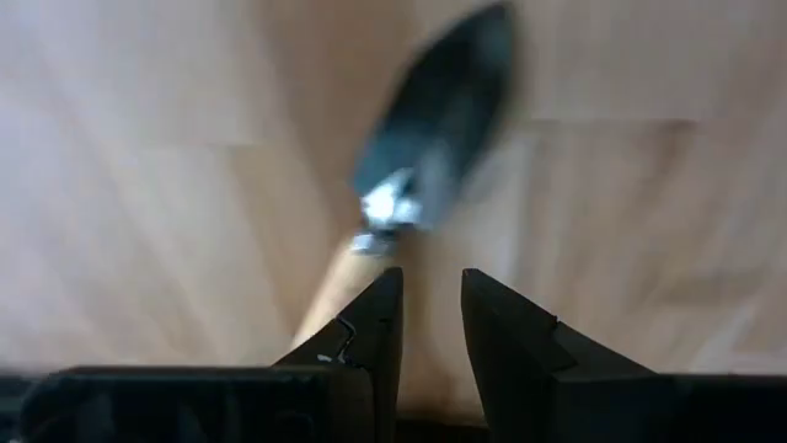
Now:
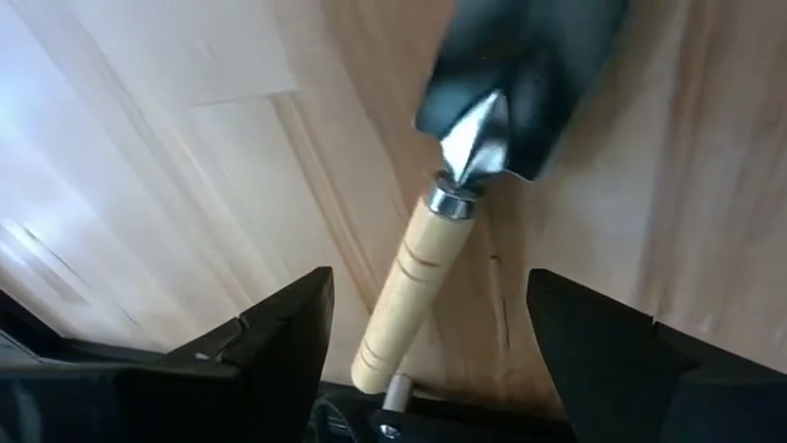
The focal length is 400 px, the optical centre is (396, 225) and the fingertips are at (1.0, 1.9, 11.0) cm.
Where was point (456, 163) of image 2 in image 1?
[375, 214]
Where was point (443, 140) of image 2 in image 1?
[364, 197]
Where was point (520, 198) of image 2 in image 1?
[421, 245]
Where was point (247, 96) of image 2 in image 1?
[205, 145]
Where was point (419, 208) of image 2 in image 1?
[347, 247]
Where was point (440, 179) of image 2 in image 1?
[361, 225]
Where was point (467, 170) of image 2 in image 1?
[388, 219]
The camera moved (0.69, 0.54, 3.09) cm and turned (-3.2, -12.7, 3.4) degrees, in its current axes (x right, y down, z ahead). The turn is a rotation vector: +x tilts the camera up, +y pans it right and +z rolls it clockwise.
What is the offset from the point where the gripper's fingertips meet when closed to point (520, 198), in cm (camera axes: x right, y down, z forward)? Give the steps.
In image 1: (421, 245)
Lens distortion: small
With the camera's turn undone = (421, 245) rotated by (3.2, 12.7, -3.4) degrees = (513, 219)
Shift in y = 219 − 198 = 21 px
Pixels from centre = 219 − 225 = -6 px
Depth = (focal length × move down − pixels from centre × move ahead) ÷ shift = (400 × 0.54 − (-6) × 3.09) ÷ 21 = (216 − (-18.54)) ÷ 21 = 234.54 ÷ 21 = 11.2 cm
Right of the camera = (x − centre x) × depth ÷ focal length = (520 − 396) × 11.2 ÷ 400 = 3.5 cm
Down from the camera = (y − centre y) × depth ÷ focal length = (198 − 225) × 11.2 ÷ 400 = -0.8 cm
Offset = (right, down, depth) − fingertips = (3.5, -0.8, 11.2) − (1.0, 1.9, 11.0) = (2.5, -2.7, 0.2) cm
If I closed now, would that point be between the fingertips? no
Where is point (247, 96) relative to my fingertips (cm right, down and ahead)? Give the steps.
In image 1: (205, 145)
Lens distortion: small
With the camera's turn undone = (205, 145) rotated by (3.2, 12.7, -3.4) degrees = (299, 137)
Shift in x = 299 − 247 = 52 px
Pixels from centre = 299 − 396 = -97 px
Depth = (focal length × move right − pixels from centre × move ahead) ÷ shift = (400 × 0.69 − (-97) × 3.09) ÷ 52 = (276 − (-299.73)) ÷ 52 = 575.73 ÷ 52 = 11.1 cm
Right of the camera = (x − centre x) × depth ÷ focal length = (247 − 396) × 11.1 ÷ 400 = -4.1 cm
Down from the camera = (y − centre y) × depth ÷ focal length = (96 − 225) × 11.1 ÷ 400 = -3.6 cm
Offset = (right, down, depth) − fingertips = (-4.1, -3.6, 11.1) − (1.0, 1.9, 11.0) = (-5.1, -5.5, 0.1) cm
If I closed now, would that point be between the fingertips? no
